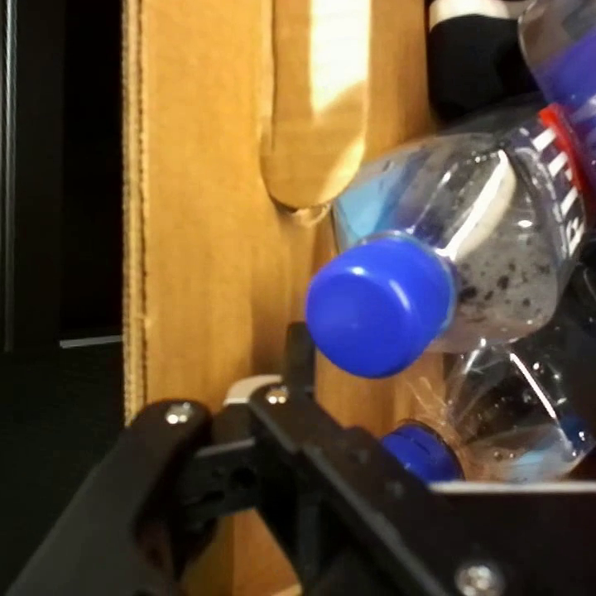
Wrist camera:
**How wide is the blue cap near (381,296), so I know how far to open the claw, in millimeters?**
35

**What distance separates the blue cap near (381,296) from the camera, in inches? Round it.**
5

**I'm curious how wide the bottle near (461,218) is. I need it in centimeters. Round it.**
6

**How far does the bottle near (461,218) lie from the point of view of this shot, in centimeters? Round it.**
16

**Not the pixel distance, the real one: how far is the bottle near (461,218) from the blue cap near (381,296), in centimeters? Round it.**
4

